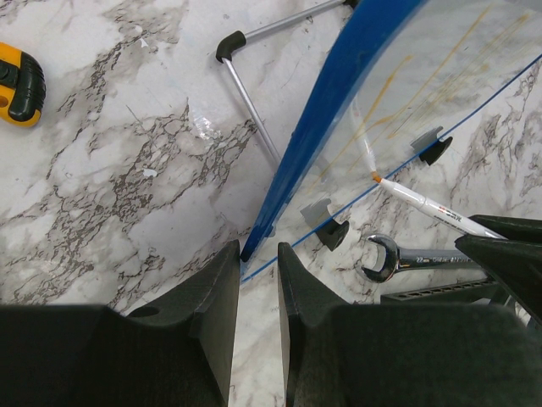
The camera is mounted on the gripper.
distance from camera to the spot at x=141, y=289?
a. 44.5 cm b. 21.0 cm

b

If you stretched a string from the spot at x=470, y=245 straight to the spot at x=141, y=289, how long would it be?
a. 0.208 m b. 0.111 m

a

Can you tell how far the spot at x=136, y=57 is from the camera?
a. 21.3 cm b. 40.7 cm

a

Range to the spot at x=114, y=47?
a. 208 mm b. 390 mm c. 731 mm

a

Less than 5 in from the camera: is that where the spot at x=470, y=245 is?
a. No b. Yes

a

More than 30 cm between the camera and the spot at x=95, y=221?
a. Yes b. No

b

